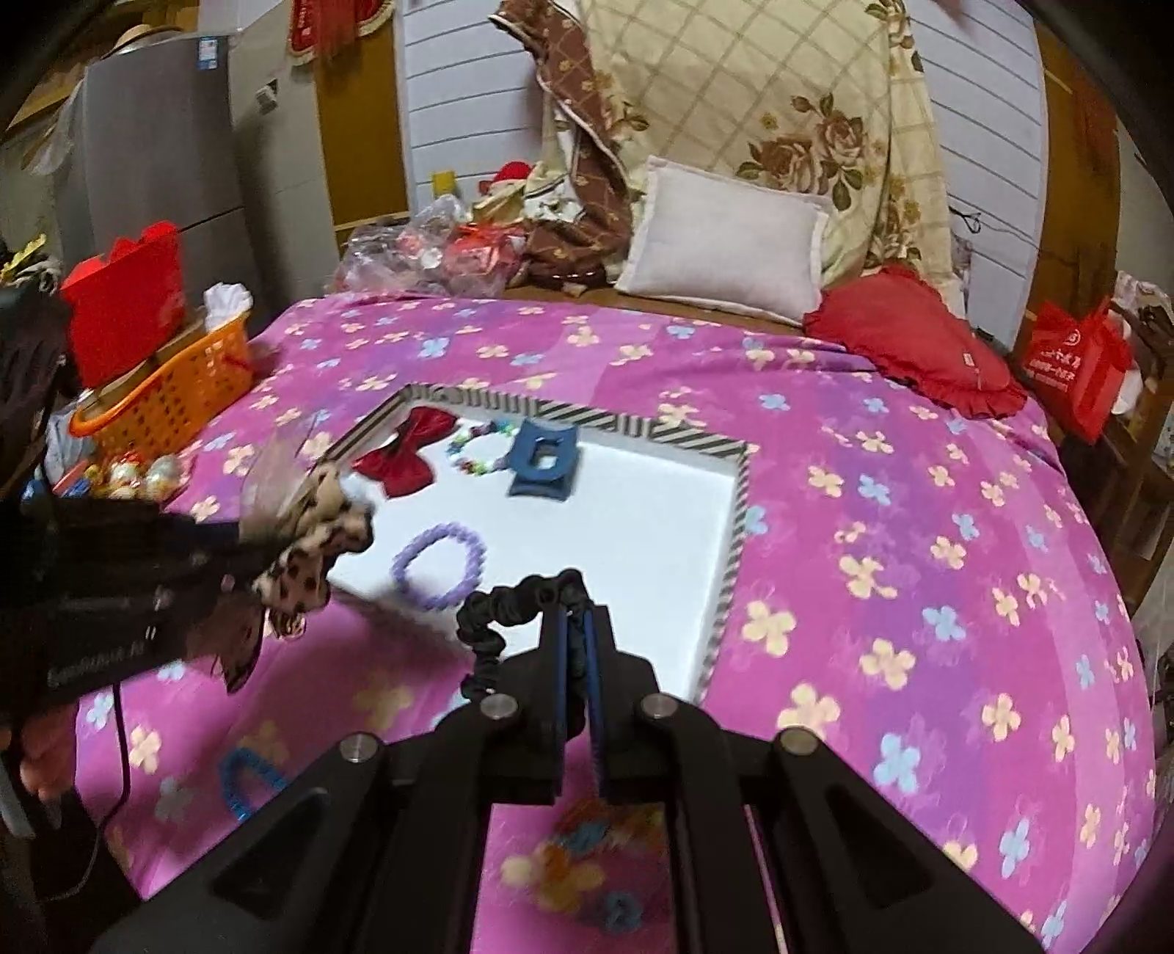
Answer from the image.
Prompt: Before I pick it up, is the blue clip seen at (x=536, y=442) wider than 3.1 inches? Answer yes or no.
Response: No

